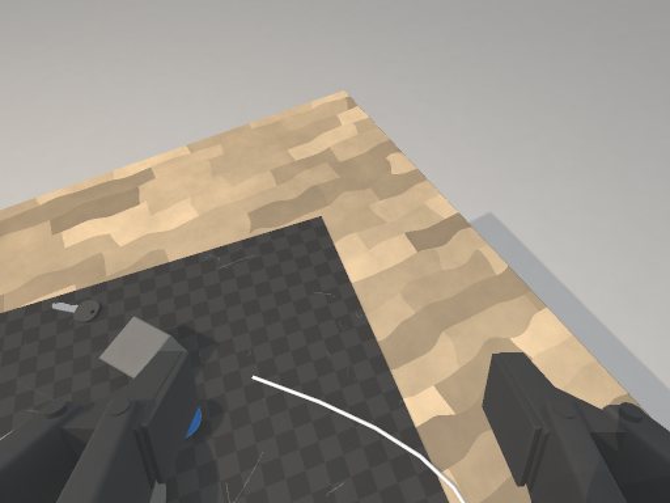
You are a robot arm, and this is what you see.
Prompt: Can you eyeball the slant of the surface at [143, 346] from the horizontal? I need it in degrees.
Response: 0°

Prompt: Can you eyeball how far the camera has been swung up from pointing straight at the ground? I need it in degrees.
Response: 34°

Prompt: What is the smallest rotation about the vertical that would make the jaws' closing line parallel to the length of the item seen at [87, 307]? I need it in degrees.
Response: 11°

